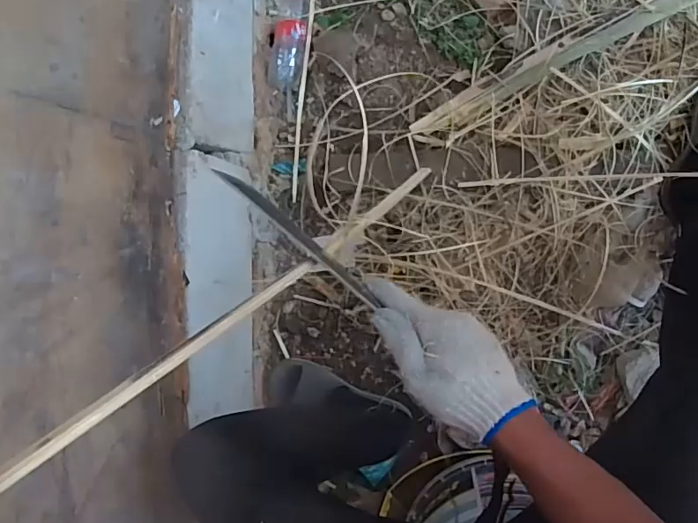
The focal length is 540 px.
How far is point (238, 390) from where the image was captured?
854 millimetres

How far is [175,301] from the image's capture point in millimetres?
704

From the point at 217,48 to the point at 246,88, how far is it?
3.94 inches

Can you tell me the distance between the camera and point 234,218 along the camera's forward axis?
0.852 meters

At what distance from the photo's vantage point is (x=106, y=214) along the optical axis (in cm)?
60.1

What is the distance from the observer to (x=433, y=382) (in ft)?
1.411

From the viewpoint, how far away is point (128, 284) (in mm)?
633

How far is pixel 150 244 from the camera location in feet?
2.219

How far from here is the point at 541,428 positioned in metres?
0.394

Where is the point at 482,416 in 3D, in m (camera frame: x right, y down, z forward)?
(0.109, 0.123, 0.416)

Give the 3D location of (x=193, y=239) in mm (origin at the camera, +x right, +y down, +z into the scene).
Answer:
(-220, -33, 753)

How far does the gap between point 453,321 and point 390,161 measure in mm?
493

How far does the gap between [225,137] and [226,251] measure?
186mm

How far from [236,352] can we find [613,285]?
2.007 ft

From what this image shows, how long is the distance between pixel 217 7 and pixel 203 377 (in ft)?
1.954

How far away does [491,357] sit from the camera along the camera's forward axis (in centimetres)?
43.8

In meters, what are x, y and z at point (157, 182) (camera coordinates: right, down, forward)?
(-0.256, -0.109, 0.696)
